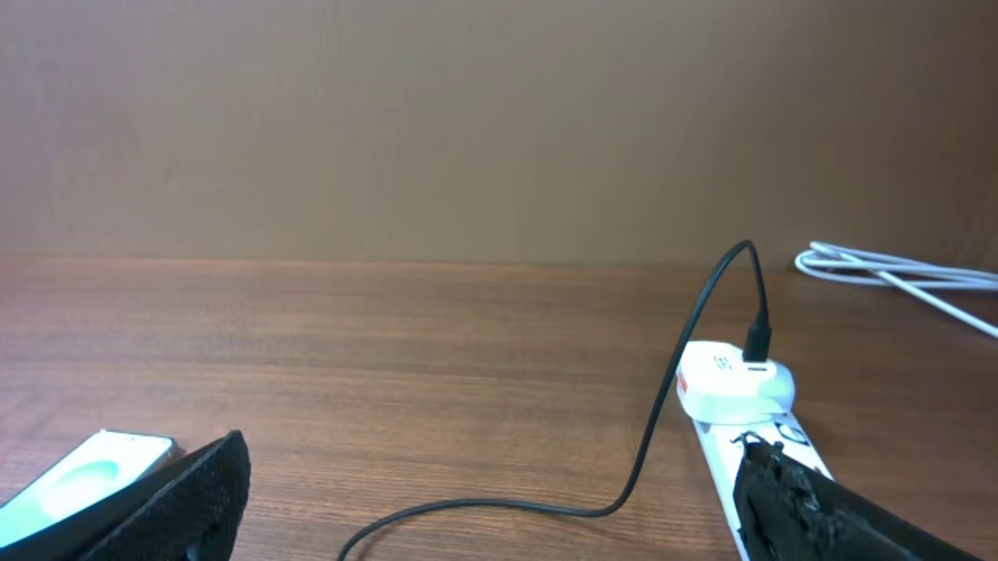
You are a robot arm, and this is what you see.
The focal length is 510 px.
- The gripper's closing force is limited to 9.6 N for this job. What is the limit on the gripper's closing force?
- The closing force is limited to 9.6 N.
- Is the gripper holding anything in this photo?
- No, the two dark fingers are apart with nothing held between them.
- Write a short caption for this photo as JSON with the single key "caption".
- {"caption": "A black cable plugged into a white adapter on a brown wooden surface"}
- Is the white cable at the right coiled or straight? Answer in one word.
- Coiled
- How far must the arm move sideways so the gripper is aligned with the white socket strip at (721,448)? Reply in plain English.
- The left/right gap between the gripper fingers and the white socket strip at (721,448) measures 14.3 cm right.
